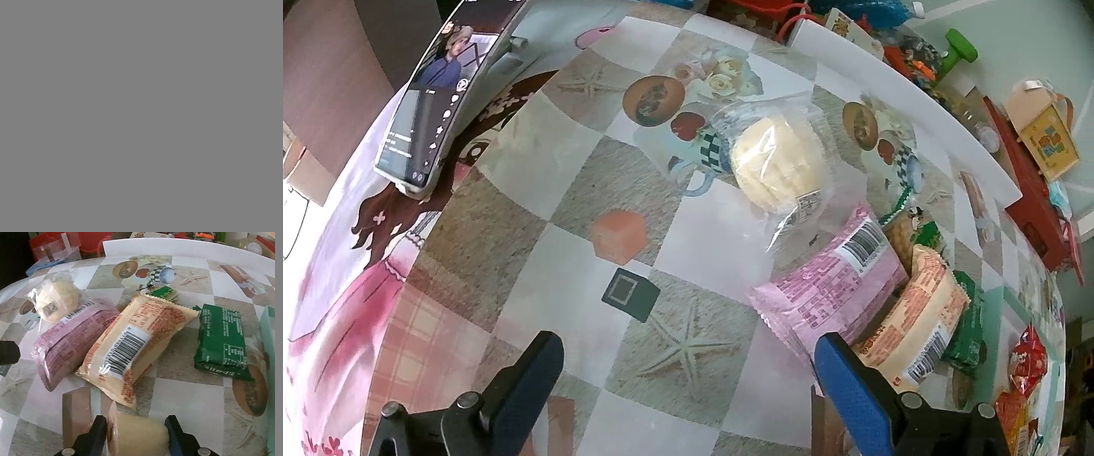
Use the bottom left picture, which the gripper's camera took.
Q1. What's the camera's distance to the pale yellow pudding cup at (140,440)? A rough figure will do. Don't use digits.
A1. nine centimetres

Q2. what is distance of the pink pack at (73,342) to the camera
A rough figure will do. Don't use digits.
A2. fourteen centimetres

Q3. Measure the straight-line distance from the pale yellow pudding cup at (140,440) to pixel (120,318). A rough figure will do. Don't use digits.
A3. nine centimetres

Q4. So is the cream-and-orange pack at (134,348) further from the camera than 5 centimetres, would you say? Reply YES or NO.
A4. YES

Q5. Tell me the distance from the viewpoint to pixel (119,378). A rough figure will do. Don't use digits.
A5. eleven centimetres

Q6. How much farther than the green pack at (221,340) is the white board at (187,247) from the camera? A rough figure will do. Don't use digits.
A6. sixteen centimetres

